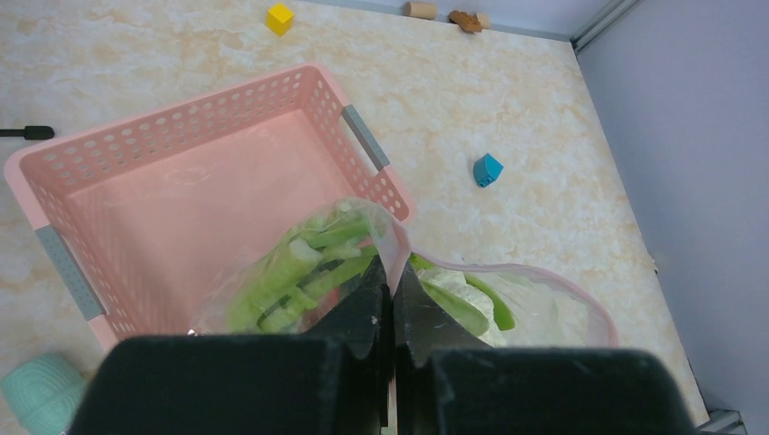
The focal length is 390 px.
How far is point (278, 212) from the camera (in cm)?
44.9
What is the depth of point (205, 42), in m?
0.484
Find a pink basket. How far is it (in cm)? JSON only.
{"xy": [177, 188], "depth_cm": 41.5}
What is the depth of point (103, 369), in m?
0.032
